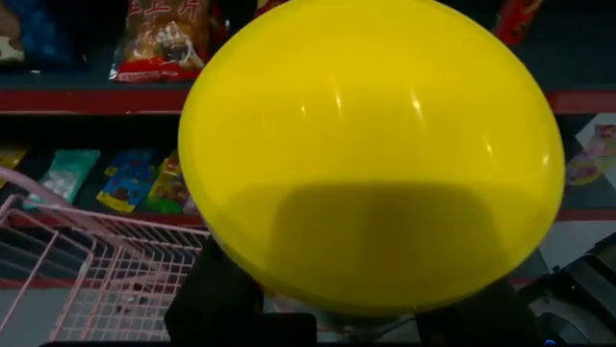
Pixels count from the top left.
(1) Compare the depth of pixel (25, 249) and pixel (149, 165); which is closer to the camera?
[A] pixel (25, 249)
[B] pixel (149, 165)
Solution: [B] pixel (149, 165)
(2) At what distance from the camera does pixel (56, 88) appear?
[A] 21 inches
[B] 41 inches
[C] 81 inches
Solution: [A] 21 inches
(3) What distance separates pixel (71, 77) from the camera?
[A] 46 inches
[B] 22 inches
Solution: [B] 22 inches
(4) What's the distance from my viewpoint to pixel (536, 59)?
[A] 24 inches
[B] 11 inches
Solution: [A] 24 inches
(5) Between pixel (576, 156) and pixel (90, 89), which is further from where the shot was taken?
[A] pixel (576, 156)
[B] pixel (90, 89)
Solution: [A] pixel (576, 156)
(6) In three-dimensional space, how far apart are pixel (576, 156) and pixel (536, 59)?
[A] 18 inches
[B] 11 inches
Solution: [A] 18 inches
